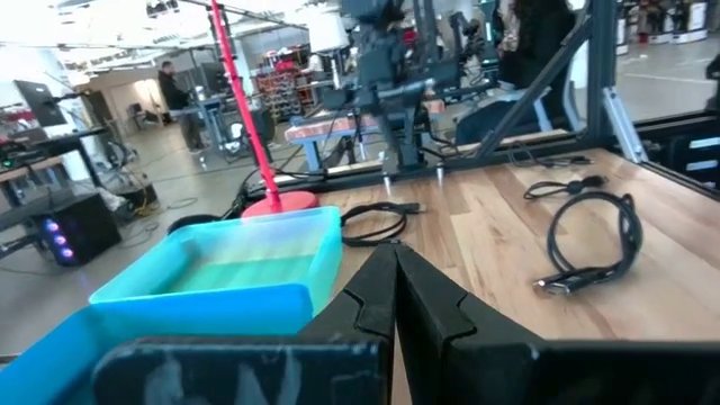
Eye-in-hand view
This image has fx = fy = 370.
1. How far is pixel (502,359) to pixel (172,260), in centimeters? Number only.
56.6
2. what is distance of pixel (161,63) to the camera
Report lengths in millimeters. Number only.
4867
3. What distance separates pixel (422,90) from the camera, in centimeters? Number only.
48.4
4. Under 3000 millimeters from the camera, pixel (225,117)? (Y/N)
N.
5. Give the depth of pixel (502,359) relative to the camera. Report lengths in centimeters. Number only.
4.2
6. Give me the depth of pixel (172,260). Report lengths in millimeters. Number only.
524
